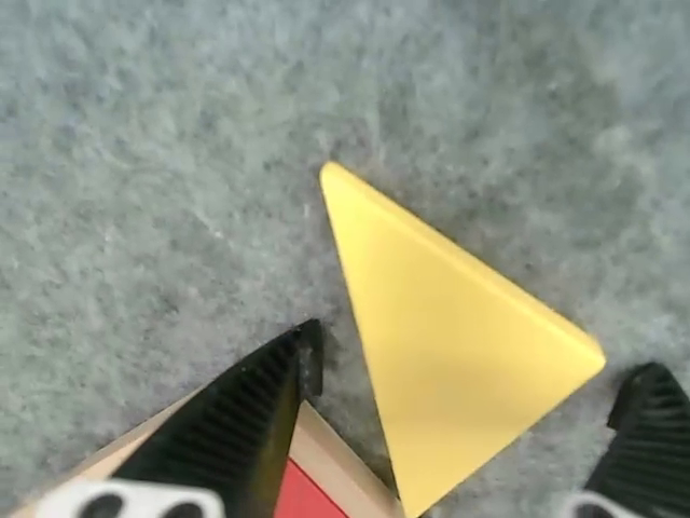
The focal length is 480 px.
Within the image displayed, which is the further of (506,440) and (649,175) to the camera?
(506,440)

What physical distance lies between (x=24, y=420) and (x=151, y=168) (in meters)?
0.10

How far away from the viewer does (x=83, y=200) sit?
11.2cm

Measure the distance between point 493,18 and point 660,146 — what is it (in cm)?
3.8

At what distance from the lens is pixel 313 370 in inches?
4.34

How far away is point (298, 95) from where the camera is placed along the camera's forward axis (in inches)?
3.71

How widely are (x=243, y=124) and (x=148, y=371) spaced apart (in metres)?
0.08

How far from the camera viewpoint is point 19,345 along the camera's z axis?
13.6cm

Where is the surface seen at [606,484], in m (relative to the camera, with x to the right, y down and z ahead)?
(0.041, 0.037, 0.080)

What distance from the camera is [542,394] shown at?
0.11m

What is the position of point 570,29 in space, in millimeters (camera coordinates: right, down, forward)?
(36, -39, 82)

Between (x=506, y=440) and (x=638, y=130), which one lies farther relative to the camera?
(x=506, y=440)

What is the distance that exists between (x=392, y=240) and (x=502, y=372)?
3.9cm

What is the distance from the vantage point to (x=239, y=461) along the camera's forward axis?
8.5 centimetres

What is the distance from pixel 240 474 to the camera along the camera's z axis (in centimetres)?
8.3

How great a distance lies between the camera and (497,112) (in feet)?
0.29

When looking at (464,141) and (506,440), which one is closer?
(464,141)

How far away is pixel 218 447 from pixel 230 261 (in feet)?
0.14

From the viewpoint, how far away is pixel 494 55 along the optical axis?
3.37 inches

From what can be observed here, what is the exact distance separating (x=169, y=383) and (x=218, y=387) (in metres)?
0.05

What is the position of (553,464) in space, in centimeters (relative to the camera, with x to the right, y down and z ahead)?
(5.1, 5.3, 12.6)
